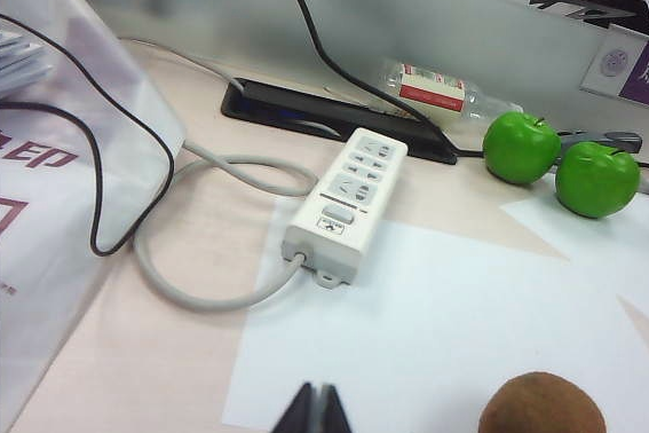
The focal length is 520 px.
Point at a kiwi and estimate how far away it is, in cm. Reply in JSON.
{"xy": [538, 417], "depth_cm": 24.4}
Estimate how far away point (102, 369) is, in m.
0.257
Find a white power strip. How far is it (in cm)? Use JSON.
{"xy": [332, 229], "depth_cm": 35.1}
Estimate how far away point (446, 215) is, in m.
0.483
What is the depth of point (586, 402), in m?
0.259
